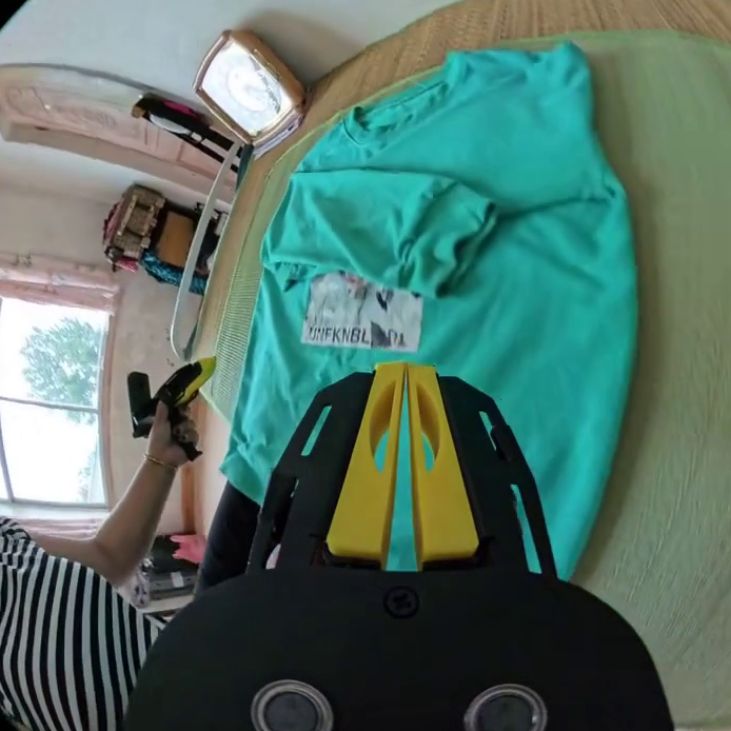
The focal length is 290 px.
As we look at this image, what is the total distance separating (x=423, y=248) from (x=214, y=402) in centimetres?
65.7

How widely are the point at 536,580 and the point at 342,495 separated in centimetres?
4.9

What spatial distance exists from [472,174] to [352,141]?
288mm

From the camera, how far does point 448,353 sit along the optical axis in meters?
0.249

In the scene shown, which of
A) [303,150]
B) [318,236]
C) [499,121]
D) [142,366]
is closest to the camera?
[499,121]

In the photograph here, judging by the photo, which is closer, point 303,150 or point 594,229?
point 594,229

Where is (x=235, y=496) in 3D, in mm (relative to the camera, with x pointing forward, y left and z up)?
(462, 232, -223)

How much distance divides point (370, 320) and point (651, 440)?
287 millimetres

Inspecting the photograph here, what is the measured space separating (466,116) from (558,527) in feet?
1.382

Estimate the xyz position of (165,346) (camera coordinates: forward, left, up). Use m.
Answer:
(2.578, 1.978, 0.201)

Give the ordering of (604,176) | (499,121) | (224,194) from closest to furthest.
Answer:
(604,176), (499,121), (224,194)

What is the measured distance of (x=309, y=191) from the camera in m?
0.482

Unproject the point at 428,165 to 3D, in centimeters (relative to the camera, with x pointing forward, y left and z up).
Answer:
(29.1, -6.6, 23.1)

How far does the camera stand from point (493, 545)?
5.4cm

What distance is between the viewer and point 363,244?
338 millimetres

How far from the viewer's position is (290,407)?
415 millimetres

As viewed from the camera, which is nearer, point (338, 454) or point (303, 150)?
point (338, 454)

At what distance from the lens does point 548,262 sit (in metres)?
0.192

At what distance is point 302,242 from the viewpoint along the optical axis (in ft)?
1.452

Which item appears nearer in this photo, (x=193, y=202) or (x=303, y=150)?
(x=303, y=150)

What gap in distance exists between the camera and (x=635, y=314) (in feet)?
0.454

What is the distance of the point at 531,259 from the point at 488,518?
0.215m

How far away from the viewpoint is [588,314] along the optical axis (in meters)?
0.166
